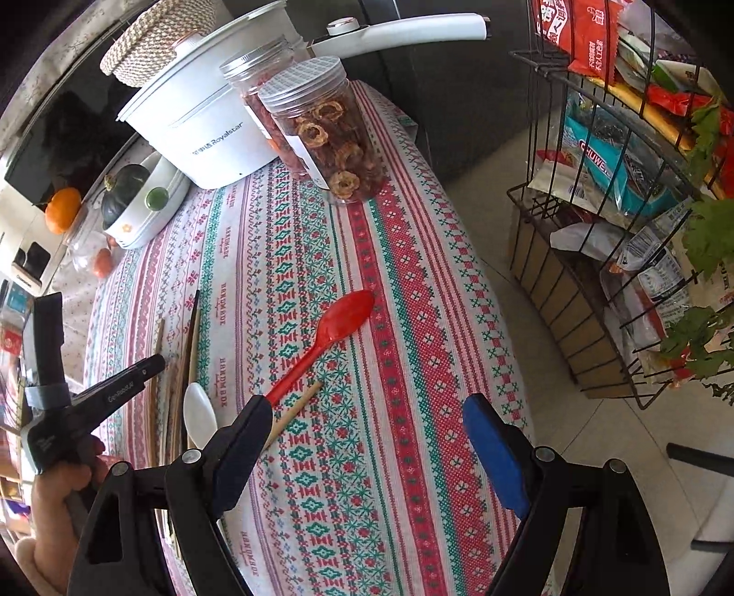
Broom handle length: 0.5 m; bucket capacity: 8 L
Operator: What's the camera's distance to the single wooden chopstick located at (297, 409)? I need it in inches. No need to be exact. Return JSON.
Robot: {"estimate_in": 7}
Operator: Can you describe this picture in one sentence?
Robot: A gripper's two jaws reach over a table with a patterned cloth, holding spoons, sticks, jars and a white pot, while a hand holds a black device at the left and a wire rack of packets stands at the right.
Operator: Depth to the red spoon located at (330, 338), please. I need it in inches. No need to be exact. Return JSON.
Robot: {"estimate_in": 7}
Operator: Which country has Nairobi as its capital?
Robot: Kenya
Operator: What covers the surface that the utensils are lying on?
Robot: A colorful patterned tablecloth
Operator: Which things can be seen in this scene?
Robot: Spoons, chopsticks, jars, a white pot, a wire rack, packets
Operator: camera to the white spoon located at (198, 413) distance pls
I need it in inches. No need to be exact. Return JSON.
Robot: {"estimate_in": 7}
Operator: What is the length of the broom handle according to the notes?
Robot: The broom handle is 0.5 m long.
